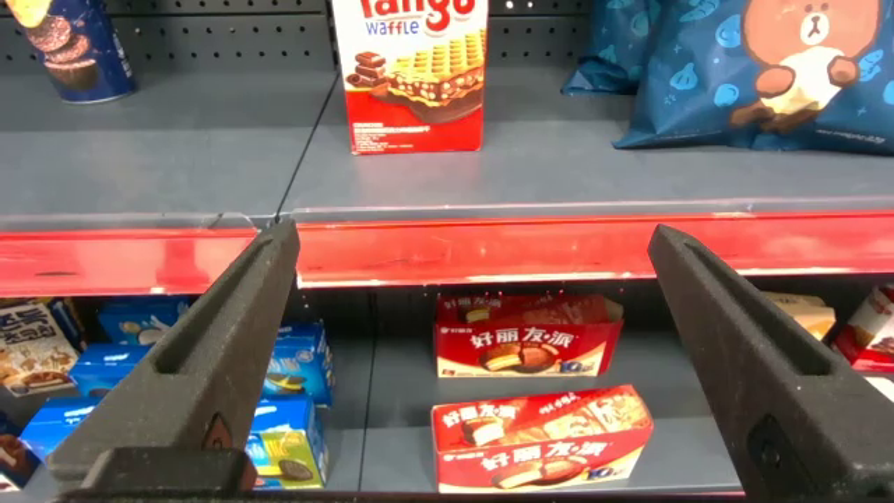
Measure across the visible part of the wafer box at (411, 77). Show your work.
Physical size ≈ 10.1 cm
Opposite edges: (342, 77), (484, 77)
Size in pixels = 484 − 342 = 142 px
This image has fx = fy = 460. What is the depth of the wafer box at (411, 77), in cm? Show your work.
Depth = focal length × physical size / size in pixels = 460 × 10.1 / 142 = 32.7 cm
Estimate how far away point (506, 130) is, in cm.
38.3
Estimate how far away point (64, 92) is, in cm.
42.6
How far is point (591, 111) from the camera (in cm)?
41.6
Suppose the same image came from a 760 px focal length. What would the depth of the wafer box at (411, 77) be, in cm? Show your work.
Depth = focal length × physical size / size in pixels = 760 × 10.1 / 142 = 54.1 cm
